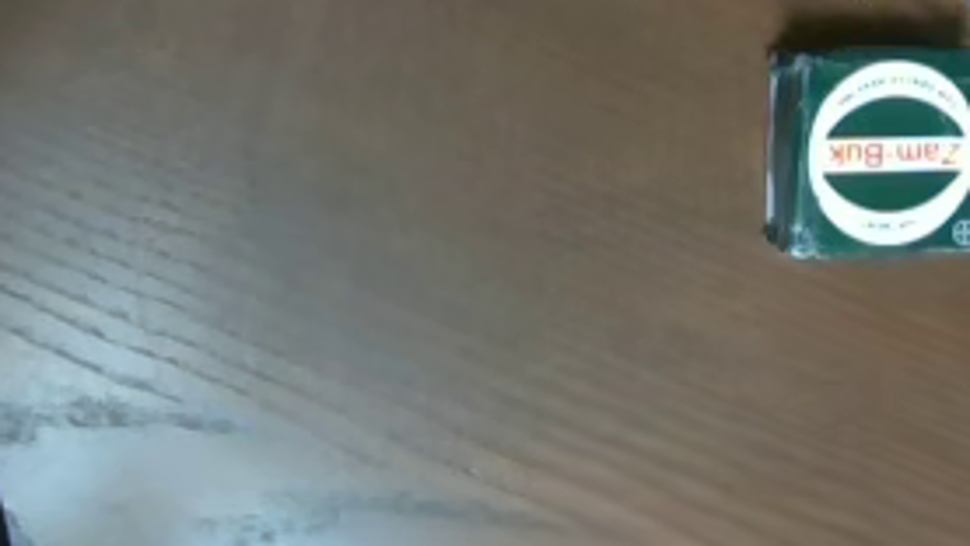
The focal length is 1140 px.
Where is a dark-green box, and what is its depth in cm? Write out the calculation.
Pixel: (873, 106)
Edge pixels: (877, 50), (877, 253)
Apparent size = 253 - 50 = 203 px
Actual size: about 6.1 cm
Distance from the camera = focal length * actual size / apparent size = 1140 * 6.1 / 203 = 34.3 cm
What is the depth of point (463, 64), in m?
0.342
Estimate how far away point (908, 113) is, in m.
0.342
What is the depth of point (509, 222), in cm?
34.8
